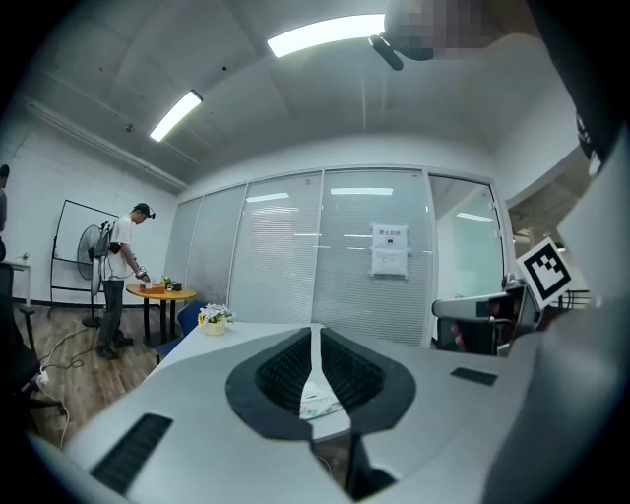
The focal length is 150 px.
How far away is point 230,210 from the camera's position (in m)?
2.034

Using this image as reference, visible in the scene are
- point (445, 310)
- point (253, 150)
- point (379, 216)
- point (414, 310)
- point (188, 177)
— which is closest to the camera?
point (445, 310)

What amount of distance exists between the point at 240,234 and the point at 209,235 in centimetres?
76.3

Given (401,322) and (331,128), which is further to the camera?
(331,128)

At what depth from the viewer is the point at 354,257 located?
1.379 meters

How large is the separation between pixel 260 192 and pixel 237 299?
4.807 ft

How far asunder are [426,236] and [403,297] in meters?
0.617

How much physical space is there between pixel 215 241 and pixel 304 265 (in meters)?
1.549

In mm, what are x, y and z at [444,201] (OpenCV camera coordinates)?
(1382, -554, 1240)

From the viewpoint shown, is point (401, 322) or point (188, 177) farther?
point (188, 177)

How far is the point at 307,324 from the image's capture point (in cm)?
132.8

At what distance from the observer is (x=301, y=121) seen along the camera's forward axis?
6.403 feet

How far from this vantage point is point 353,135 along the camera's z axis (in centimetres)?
162.0

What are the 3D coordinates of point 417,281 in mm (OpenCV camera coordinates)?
(933, 253, 1177)

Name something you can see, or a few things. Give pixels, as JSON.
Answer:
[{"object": "pack", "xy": [320, 404]}, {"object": "person", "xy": [118, 276]}]

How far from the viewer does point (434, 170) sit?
48.86 inches

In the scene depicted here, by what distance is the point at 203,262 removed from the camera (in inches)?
81.29

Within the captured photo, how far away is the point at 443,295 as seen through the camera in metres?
1.133
